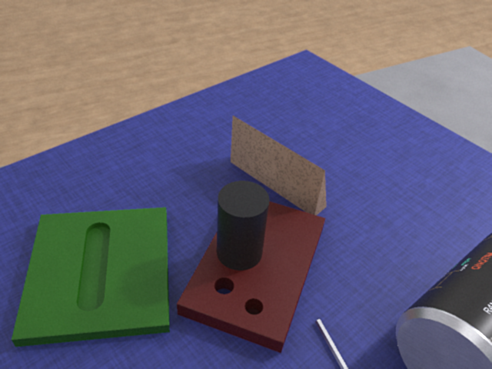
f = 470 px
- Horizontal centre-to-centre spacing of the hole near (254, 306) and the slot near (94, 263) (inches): 5
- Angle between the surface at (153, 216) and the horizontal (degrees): 0
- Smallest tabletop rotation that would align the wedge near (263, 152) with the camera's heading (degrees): 50
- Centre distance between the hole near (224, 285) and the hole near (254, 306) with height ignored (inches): 1
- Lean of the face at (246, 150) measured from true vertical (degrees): 0
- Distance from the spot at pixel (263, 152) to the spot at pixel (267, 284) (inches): 5
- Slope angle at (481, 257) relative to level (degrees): 45
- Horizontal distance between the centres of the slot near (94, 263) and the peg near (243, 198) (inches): 4
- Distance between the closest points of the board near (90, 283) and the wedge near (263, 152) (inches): 3
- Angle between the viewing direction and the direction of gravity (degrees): 47
